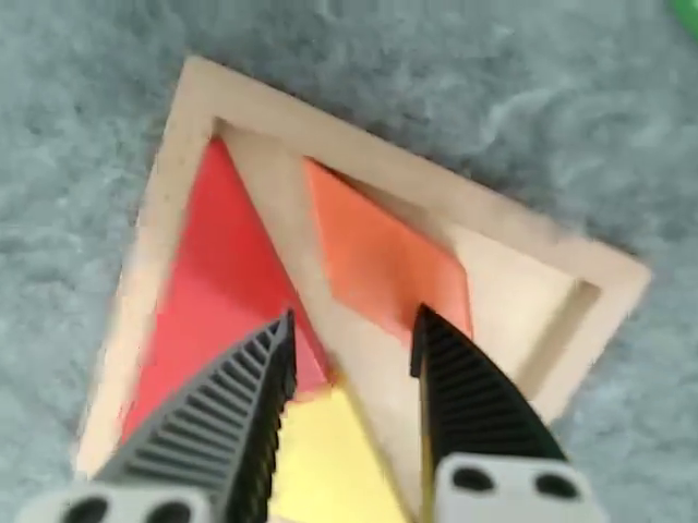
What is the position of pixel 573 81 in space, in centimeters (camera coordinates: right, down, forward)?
(4.6, -3.4, 9.8)

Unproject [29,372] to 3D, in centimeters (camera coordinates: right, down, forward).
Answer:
(-8.4, 3.2, 13.7)

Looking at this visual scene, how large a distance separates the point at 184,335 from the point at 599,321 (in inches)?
3.98

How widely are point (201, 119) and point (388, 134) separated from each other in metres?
0.040

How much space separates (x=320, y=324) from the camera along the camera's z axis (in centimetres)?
13.1

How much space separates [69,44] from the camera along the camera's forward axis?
0.103m

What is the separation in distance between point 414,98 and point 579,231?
4.7 cm

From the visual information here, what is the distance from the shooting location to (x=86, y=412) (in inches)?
5.55

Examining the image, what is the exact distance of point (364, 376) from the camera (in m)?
0.137

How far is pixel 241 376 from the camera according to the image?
0.099 metres

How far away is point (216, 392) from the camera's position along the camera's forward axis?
9.4 cm

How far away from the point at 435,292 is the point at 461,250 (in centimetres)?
1.2

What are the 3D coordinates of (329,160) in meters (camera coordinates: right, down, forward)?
(-0.002, -0.020, 0.105)

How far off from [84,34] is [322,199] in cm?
5.9

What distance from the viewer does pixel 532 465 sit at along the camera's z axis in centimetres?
7.6

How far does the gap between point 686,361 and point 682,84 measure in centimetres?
7.3

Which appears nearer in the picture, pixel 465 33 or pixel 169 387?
pixel 465 33

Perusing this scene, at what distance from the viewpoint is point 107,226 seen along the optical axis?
0.118 metres

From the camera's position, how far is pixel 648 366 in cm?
13.1
